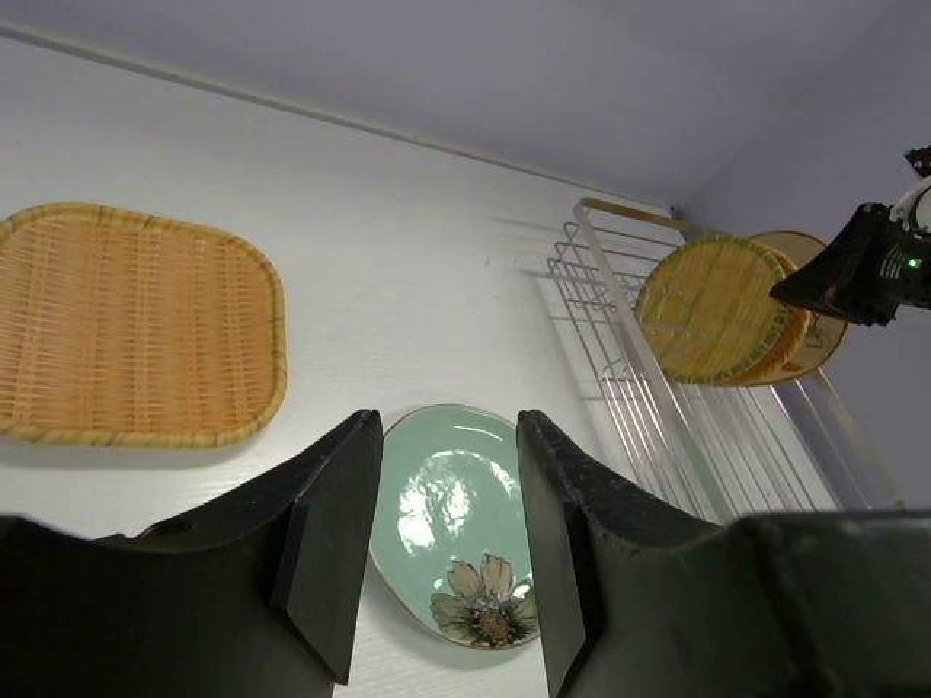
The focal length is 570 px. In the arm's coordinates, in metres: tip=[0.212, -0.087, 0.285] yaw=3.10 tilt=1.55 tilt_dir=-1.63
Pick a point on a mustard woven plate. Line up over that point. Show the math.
Mustard woven plate: at (143, 320)
Going straight down, the gripper lands at: (249, 631)
Offset right in the picture ≈ -0.118 m
Offset up in the picture ≈ 0.184 m
Picture right, in the arm's axes = (cos(yaw), sin(yaw)) = (cos(3.10), sin(3.10)) = (-0.999, 0.042)
Picture up, in the arm's axes = (-sin(yaw), cos(yaw)) = (-0.042, -0.999)
Move = offset right × picture right + offset up × picture up = -0.118 × (-0.999, 0.042) + 0.184 × (-0.042, -0.999) = (0.110, -0.189) m
Goal = tip + move = (0.212, -0.087) + (0.110, -0.189) = (0.322, -0.276) m
Length of the move = √(0.110² + (-0.189)²) = 0.219 m
Already lined up (within 0.02 m)? 0.219 ≥ 0.02, so no
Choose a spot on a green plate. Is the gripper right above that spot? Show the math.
Green plate: at (451, 553)
Going straight down, the gripper lands at: (249, 631)
Offset right in the picture ≈ 0.135 m
Offset up in the picture ≈ 0.069 m
Picture right, in the arm's axes = (cos(yaw), sin(yaw)) = (cos(3.10), sin(3.10)) = (-0.999, 0.042)
Picture up, in the arm's axes = (-sin(yaw), cos(yaw)) = (-0.042, -0.999)
Move = offset right × picture right + offset up × picture up = 0.135 × (-0.999, 0.042) + 0.069 × (-0.042, -0.999) = (-0.138, -0.063) m
Goal = tip + move = (0.212, -0.087) + (-0.138, -0.063) = (0.074, -0.150) m
Length of the move = √((-0.138)² + (-0.063)²) = 0.152 m
Lined up (within 0.02 m)? 0.152 ≥ 0.02, so no
